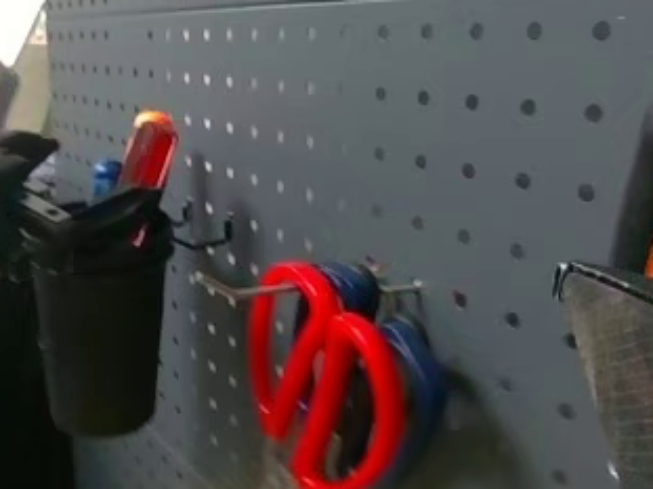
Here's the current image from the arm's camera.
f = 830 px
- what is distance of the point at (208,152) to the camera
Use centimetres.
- 50.0 centimetres
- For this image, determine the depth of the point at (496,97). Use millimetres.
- 307 millimetres
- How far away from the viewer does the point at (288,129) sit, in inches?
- 16.5 inches
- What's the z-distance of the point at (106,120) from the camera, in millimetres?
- 636 millimetres
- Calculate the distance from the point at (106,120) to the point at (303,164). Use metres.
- 0.281 metres
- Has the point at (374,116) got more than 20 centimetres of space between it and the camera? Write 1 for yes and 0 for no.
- 1
